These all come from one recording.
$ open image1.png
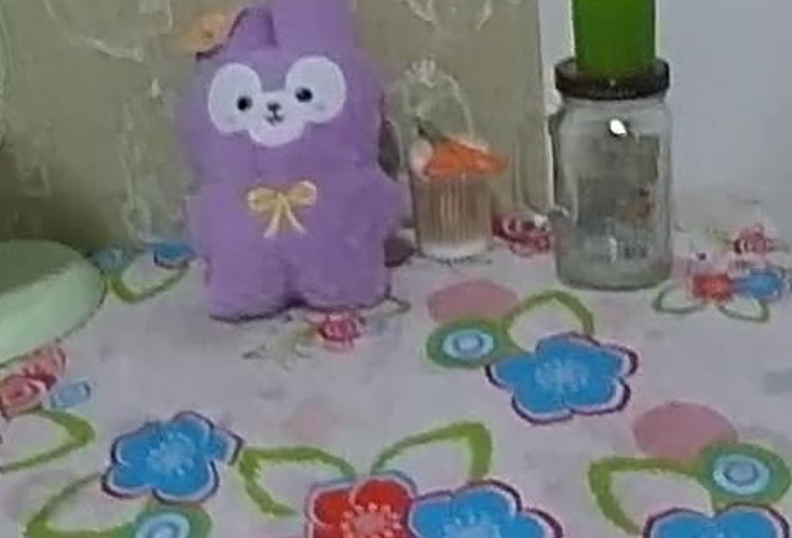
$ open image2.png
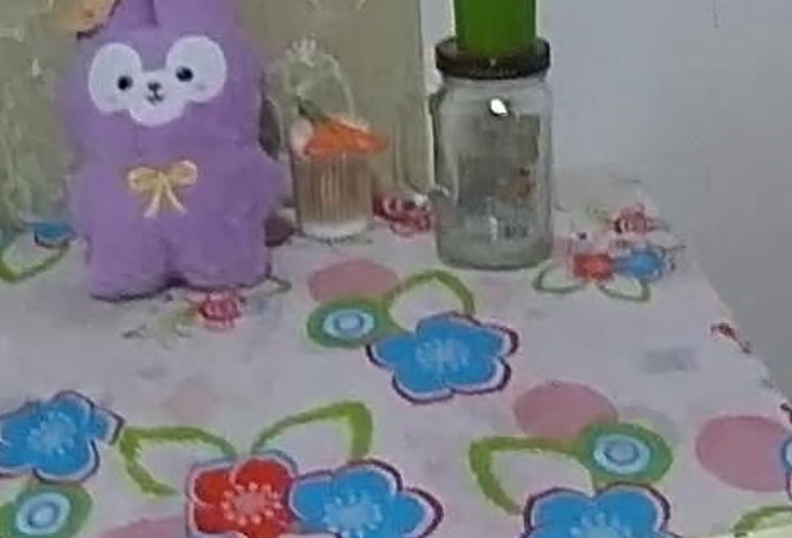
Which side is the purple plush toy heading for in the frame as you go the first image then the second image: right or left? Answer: Left.
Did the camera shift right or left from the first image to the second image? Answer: Right.
